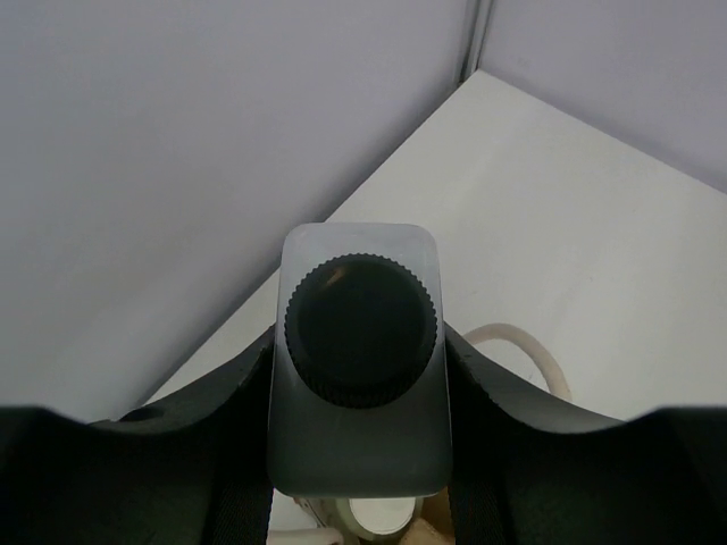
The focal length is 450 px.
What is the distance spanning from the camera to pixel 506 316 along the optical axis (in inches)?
20.77

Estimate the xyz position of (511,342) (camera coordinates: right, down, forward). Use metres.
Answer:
(0.167, 0.077, 0.512)

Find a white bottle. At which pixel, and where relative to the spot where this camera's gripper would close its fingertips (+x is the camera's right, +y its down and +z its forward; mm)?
(358,444), offset (0, 21, -49)

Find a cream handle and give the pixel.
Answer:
(528, 346)

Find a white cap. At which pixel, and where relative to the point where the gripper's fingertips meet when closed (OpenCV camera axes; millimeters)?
[381, 517], offset (11, 148, 153)

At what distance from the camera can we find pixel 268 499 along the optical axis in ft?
0.344

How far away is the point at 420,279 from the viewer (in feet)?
0.387

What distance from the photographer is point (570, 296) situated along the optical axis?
53.6 cm

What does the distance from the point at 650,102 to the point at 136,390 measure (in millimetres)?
735

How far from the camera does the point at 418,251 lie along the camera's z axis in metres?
0.121

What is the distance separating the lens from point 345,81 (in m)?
0.487

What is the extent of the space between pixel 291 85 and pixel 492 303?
330 mm

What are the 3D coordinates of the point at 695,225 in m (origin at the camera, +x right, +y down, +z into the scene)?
(0.429, -0.066, 0.574)

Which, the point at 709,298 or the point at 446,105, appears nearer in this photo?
the point at 709,298

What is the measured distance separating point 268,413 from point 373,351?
32 millimetres

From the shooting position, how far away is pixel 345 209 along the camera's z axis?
23.58 inches

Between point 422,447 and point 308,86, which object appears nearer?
point 422,447

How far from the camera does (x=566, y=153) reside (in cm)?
63.0

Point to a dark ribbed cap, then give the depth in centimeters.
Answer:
(360, 324), 9.3 centimeters

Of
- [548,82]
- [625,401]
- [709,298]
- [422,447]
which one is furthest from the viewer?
[548,82]

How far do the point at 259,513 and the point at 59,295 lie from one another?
0.330 metres
